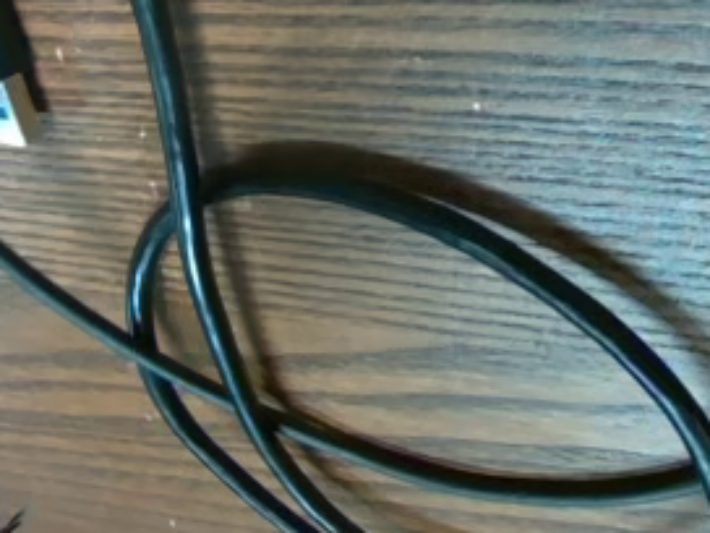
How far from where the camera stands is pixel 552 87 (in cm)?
11.0

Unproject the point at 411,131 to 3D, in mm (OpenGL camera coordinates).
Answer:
(9, 20, -124)

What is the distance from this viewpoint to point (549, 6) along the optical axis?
0.339ft

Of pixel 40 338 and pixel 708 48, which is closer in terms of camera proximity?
pixel 708 48

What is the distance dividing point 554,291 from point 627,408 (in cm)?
3.2

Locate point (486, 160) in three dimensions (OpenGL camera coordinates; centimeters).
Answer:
(1.9, 1.5, -12.2)

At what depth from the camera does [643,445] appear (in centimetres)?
14.6

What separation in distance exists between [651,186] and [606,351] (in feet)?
0.084

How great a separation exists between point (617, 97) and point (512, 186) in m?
0.021

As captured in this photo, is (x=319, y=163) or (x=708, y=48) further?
(x=319, y=163)

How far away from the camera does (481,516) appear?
177 millimetres

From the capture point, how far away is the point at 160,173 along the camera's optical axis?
0.150 metres

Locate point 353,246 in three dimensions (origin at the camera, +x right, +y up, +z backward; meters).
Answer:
(0.000, 0.003, -0.143)

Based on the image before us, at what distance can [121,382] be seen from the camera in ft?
0.651

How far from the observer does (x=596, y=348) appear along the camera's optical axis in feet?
0.446

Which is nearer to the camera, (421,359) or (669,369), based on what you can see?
(669,369)

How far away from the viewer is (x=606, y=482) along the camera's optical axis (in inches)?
6.09

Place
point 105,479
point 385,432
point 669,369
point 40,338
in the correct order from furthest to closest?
point 105,479
point 40,338
point 385,432
point 669,369

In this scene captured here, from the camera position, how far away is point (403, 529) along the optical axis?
191 millimetres

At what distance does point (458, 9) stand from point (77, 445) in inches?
6.51

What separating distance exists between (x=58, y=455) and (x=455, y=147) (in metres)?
0.160

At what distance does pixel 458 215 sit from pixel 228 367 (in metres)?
0.060

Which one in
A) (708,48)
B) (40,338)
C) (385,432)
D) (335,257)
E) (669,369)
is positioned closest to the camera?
(708,48)
